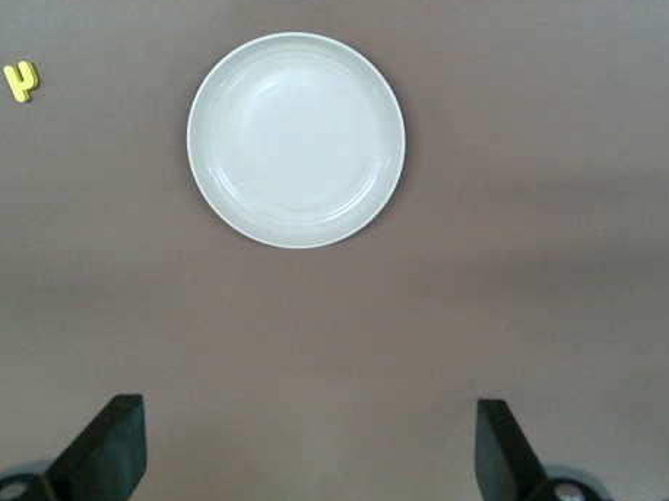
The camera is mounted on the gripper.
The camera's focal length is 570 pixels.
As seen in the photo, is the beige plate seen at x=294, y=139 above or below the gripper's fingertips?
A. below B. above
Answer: B. above
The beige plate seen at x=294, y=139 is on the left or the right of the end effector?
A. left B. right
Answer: A. left
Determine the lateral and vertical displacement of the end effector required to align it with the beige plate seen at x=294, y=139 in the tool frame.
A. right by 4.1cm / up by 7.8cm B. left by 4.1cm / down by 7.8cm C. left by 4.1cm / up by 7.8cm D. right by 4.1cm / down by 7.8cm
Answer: C. left by 4.1cm / up by 7.8cm
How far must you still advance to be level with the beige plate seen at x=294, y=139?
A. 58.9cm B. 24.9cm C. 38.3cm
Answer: C. 38.3cm
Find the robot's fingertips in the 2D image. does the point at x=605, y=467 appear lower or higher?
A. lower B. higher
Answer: A. lower
